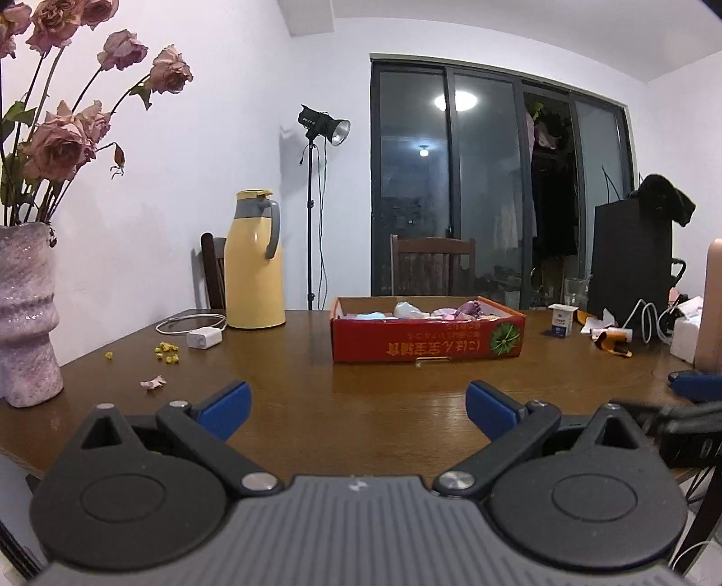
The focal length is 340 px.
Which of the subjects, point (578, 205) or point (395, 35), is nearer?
point (395, 35)

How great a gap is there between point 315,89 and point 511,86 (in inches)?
59.74

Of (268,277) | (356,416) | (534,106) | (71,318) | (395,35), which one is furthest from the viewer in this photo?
(534,106)

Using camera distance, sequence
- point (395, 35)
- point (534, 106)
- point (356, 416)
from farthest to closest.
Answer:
1. point (534, 106)
2. point (395, 35)
3. point (356, 416)

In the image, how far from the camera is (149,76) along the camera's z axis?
13.74 inches

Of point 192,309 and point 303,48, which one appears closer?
point 192,309

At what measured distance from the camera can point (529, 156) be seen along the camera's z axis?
2131 millimetres

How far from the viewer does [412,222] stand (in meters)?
2.300

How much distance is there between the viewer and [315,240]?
216.8cm

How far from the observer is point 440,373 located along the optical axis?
478mm

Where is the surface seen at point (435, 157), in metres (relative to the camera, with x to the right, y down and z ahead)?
(0.542, -1.028, 2.218)

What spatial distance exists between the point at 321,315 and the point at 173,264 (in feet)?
1.520

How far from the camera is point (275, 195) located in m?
1.982

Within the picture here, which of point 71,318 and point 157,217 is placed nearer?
point 71,318

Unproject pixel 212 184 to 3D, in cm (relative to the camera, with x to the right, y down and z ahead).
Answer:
(-53.5, -42.5, 108.9)

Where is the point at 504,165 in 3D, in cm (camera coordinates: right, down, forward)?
(107.7, -101.2, 220.0)

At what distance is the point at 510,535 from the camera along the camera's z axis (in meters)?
0.042

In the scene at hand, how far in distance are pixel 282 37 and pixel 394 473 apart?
246.7 centimetres

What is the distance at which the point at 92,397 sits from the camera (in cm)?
34.2

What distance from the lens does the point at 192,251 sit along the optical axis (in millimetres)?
983

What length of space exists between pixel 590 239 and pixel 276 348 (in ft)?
8.726

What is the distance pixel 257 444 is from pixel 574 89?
3134mm

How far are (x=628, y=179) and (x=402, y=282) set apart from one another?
2372 mm
